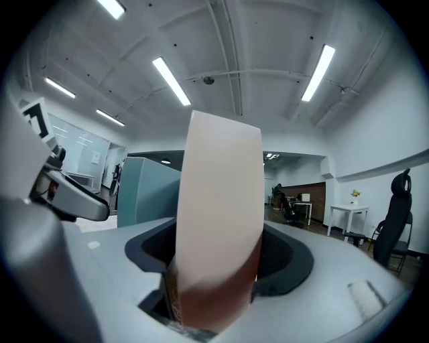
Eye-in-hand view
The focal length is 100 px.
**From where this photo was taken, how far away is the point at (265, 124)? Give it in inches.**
105.0 inches

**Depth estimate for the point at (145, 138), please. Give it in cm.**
391.7 centimetres

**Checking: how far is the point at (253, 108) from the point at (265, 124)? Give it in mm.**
611 millimetres

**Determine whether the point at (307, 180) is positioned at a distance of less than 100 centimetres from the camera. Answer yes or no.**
No

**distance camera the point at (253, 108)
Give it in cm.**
263.8 centimetres

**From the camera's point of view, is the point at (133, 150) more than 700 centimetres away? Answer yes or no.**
No

